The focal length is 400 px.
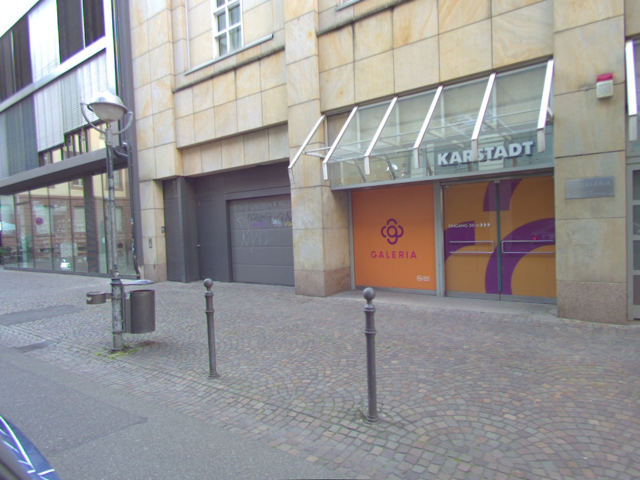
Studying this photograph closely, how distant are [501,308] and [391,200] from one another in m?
3.06

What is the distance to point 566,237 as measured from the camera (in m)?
6.60

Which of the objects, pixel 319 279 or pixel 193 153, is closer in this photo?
pixel 319 279

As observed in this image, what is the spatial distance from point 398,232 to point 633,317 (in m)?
4.26

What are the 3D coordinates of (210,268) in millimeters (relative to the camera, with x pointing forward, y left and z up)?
(11876, 3237, -824)

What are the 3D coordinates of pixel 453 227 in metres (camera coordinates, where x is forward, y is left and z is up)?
(7.87, -2.66, 0.25)

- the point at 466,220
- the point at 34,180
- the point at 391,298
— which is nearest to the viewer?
the point at 466,220

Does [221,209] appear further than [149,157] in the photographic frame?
No

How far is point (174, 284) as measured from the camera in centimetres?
1218

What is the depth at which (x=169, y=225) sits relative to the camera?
40.8ft

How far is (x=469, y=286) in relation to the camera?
304 inches

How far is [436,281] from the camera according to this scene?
8116mm

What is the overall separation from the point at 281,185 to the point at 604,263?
693 centimetres

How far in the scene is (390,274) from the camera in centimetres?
874

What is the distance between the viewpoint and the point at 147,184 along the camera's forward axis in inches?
491

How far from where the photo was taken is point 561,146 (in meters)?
5.75

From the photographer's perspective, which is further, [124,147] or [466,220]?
[124,147]

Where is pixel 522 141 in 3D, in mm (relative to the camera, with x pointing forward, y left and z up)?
(6305, -3247, 1530)

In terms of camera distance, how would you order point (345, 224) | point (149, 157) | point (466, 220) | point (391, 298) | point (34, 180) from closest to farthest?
point (466, 220)
point (391, 298)
point (345, 224)
point (149, 157)
point (34, 180)

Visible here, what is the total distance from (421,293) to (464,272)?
100 centimetres

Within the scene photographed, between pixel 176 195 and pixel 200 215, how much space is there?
3.15ft

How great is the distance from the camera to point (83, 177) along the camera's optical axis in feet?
49.6

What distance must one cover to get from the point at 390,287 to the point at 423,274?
0.85 m
